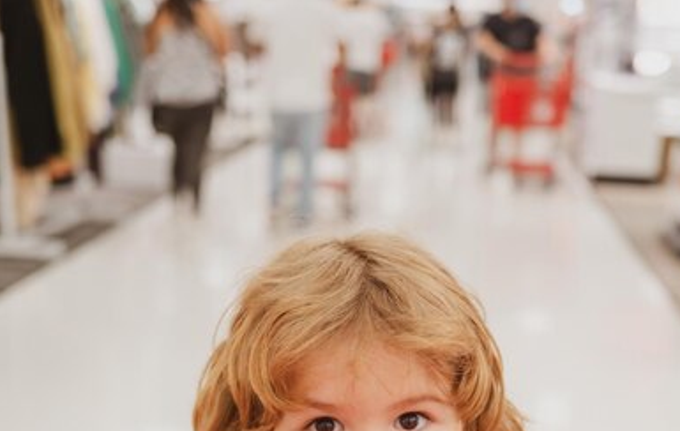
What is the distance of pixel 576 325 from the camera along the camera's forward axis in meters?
4.86

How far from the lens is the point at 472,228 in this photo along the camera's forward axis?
7122 mm

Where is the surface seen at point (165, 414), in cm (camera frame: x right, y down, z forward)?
(-69, 78, 369)

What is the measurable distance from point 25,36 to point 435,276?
16.8 ft

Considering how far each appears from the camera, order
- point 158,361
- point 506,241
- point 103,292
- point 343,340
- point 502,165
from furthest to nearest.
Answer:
1. point 502,165
2. point 506,241
3. point 103,292
4. point 158,361
5. point 343,340

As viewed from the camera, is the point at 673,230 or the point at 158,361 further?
the point at 673,230

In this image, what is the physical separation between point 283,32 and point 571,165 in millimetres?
5179

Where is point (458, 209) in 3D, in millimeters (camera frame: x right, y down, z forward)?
(1001, -52, 7841)

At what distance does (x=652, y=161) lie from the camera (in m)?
9.40

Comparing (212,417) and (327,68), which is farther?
(327,68)

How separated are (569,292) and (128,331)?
8.38 feet

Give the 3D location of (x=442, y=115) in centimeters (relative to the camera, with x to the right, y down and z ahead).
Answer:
(136, -132, 1232)

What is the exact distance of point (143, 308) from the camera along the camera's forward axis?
5.07m

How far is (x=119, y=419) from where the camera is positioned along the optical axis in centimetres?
364

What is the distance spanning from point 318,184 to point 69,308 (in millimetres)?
2909

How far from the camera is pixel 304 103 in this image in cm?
668

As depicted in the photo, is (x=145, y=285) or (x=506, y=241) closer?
(x=145, y=285)

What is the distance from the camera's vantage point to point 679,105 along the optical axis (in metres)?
9.33

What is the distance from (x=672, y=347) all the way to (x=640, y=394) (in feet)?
2.50

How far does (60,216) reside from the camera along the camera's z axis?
7.07 meters

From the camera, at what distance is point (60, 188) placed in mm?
8143

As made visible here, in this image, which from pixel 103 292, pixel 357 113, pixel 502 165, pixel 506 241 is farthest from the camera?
pixel 357 113

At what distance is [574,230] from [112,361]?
414 cm
